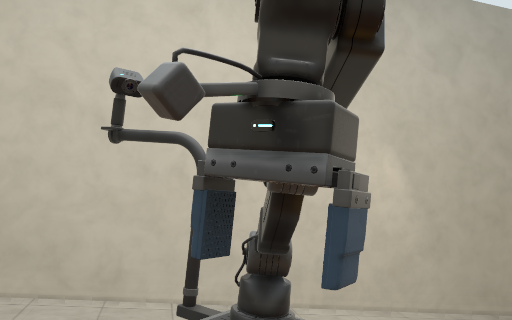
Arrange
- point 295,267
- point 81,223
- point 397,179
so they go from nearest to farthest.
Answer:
point 81,223 → point 295,267 → point 397,179

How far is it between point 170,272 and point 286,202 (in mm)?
3592

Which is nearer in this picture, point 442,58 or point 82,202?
point 82,202

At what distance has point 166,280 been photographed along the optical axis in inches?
156.06

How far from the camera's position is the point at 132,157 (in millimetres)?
3940

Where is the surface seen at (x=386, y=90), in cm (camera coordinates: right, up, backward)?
(143.1, 76.2, -456.4)

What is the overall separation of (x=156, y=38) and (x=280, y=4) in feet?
13.203

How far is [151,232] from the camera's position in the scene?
395.1 cm

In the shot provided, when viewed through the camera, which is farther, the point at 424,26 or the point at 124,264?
the point at 424,26

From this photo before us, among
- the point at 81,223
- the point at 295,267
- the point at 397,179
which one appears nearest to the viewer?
the point at 81,223

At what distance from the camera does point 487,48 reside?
4.879 meters

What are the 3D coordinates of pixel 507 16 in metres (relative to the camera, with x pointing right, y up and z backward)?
(2.997, 1.710, -4.960)

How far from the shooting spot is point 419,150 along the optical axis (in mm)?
4625

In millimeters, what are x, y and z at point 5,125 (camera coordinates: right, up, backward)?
(-2232, 307, -3708)

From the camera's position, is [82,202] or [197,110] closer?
[82,202]

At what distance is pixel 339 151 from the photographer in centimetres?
26.7

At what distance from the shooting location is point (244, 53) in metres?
4.223

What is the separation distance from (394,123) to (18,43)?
3.810 meters

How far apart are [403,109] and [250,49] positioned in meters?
1.816

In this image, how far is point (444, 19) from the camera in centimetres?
476.4

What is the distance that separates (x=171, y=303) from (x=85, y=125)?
6.099 feet

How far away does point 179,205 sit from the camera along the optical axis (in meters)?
4.019

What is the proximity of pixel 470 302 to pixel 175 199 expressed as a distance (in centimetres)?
348.8
